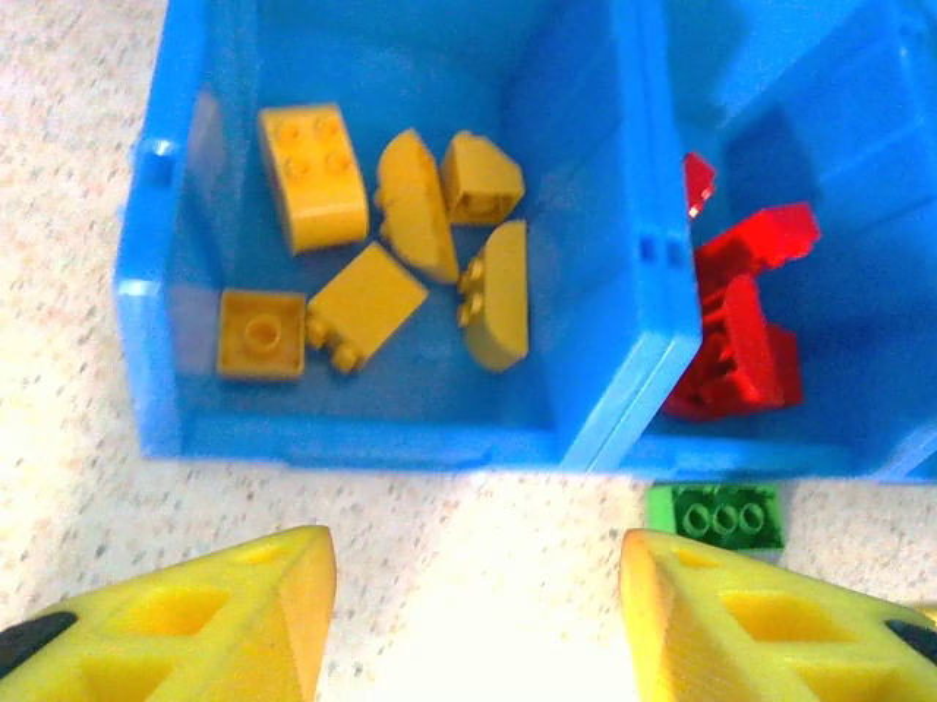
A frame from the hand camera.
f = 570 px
Q1. If I put my fingers on the left side of the yellow legos at (369, 302), from the camera's view, are they between the yellow legos at (369, 302) and the red legos at (732, 329)?
A1. no

Q2. From the camera's perspective, should a hand pushing the yellow legos at (369, 302) sideways toward the gripper start on its right or left side?
A2. left

Q3. If someone wants to set a spoon beside the red legos at (732, 329) on the side opposite the gripper, which side, right or left, in the camera's view should they use?
A3. right

